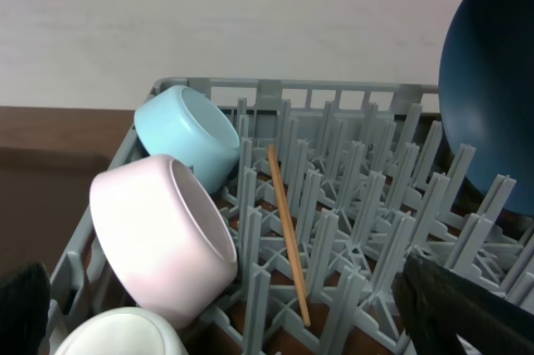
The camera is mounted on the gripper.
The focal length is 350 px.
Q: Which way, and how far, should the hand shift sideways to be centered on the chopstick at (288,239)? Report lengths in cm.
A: 6.3 centimetres to the right.
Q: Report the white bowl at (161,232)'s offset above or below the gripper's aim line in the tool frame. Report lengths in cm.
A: 4.7 centimetres down.
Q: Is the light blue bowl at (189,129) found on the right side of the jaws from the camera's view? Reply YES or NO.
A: NO.
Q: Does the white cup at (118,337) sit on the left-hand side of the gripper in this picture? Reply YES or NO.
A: YES.
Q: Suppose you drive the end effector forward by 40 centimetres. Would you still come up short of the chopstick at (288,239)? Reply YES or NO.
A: NO.
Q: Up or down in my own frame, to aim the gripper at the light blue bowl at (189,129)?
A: Down.
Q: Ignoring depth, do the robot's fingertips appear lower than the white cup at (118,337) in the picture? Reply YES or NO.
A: NO.
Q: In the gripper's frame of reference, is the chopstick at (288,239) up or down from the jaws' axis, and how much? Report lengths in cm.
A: 12.5 centimetres down.
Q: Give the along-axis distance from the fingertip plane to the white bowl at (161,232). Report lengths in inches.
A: 3.5 inches.
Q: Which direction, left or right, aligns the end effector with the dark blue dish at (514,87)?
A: Right.
